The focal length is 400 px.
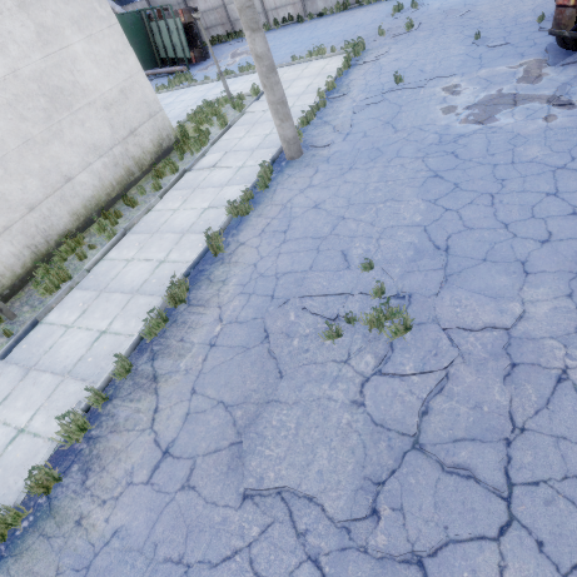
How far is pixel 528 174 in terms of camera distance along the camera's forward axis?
23.7 feet

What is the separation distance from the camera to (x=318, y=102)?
13332 millimetres

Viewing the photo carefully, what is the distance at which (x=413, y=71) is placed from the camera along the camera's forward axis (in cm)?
1266

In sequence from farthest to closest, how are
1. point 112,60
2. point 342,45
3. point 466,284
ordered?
point 342,45, point 112,60, point 466,284

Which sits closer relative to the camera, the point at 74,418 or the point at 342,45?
the point at 74,418

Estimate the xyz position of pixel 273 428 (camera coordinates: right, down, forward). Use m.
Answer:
(-0.18, 1.77, 5.20)

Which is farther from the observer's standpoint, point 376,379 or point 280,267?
point 280,267

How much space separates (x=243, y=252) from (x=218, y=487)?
462 centimetres

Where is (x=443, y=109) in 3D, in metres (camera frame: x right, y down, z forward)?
(4.08, -4.71, 10.14)

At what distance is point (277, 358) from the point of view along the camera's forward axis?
606 centimetres

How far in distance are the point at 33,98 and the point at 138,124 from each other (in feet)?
10.6

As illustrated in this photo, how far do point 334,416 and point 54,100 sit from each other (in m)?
10.8

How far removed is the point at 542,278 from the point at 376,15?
19.9 m

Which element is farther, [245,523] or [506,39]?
[506,39]

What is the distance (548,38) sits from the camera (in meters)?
11.3

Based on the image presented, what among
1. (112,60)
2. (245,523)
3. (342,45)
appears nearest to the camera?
(245,523)

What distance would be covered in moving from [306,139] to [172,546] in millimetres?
10057

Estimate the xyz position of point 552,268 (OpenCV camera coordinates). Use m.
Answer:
(3.82, -0.30, 5.61)

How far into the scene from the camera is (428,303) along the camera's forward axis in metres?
5.87

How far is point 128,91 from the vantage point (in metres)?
12.5

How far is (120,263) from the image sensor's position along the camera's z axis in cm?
961

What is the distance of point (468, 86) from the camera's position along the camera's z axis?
1063 centimetres

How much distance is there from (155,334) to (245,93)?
12604 millimetres
